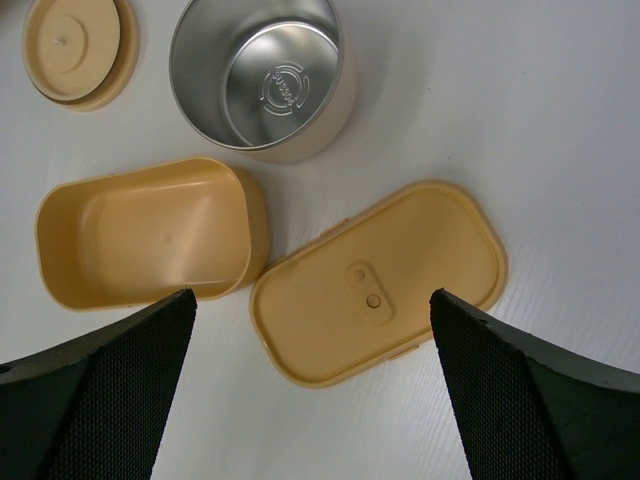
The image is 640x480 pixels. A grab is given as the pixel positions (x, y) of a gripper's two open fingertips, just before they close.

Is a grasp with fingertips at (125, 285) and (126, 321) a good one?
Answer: Yes

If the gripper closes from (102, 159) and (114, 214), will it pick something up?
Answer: Yes

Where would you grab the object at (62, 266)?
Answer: [[148, 160], [153, 196]]

